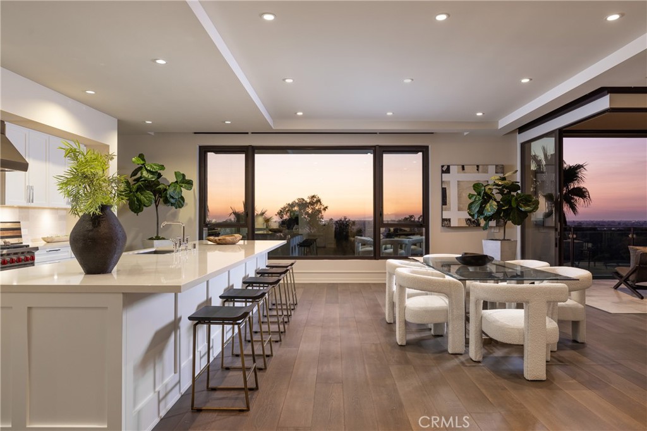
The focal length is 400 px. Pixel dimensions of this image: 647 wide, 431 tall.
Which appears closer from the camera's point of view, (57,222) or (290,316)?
(290,316)

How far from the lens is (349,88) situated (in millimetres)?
5125

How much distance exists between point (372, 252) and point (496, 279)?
14.2 ft

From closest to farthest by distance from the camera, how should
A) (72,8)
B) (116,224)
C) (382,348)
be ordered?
1. (116,224)
2. (72,8)
3. (382,348)

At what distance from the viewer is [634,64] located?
3.96 meters

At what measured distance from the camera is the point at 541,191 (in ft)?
21.9

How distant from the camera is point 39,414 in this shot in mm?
1964

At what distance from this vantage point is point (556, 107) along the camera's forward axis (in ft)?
18.3

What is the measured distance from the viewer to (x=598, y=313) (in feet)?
16.3

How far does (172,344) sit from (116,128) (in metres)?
4.50

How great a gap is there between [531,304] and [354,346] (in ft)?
5.14

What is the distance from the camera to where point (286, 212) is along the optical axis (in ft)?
25.0

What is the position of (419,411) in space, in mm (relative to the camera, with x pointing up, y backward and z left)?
(-1196, -2453, -585)

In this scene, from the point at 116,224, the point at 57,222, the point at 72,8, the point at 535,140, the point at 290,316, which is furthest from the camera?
the point at 535,140

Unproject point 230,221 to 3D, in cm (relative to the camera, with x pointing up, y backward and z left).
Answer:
(-11, -749, 174)

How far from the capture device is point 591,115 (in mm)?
5316

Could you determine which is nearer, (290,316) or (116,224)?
(116,224)

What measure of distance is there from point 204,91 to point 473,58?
3024mm

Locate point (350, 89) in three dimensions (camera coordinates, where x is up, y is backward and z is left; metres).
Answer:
(1.63, -5.18, -0.35)

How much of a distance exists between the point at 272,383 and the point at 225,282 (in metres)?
1.27

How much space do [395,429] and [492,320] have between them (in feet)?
4.61

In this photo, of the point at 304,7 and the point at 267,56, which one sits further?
the point at 267,56

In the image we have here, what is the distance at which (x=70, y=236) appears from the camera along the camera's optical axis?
222cm
